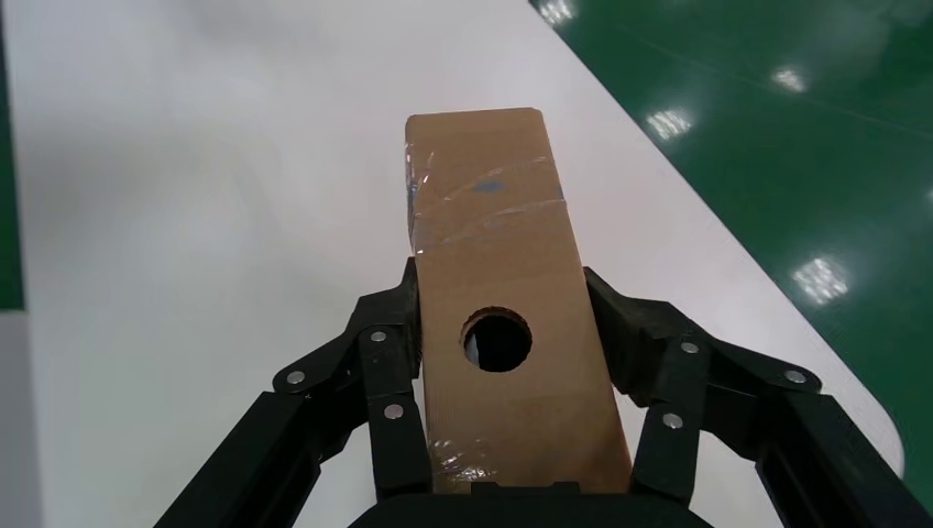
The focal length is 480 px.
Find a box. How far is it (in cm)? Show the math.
Location: (500, 298)
Edge pixels: (422, 312), (588, 298)
Size in the image = √((588 - 422)² + (312 - 298)²) = 167 px
True size ≈ 4.8 cm
Depth = focal length × true size / size in the image = 480 × 4.8 / 167 = 13.8 cm
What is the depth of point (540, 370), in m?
0.128
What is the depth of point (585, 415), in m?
0.123
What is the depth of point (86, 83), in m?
0.511
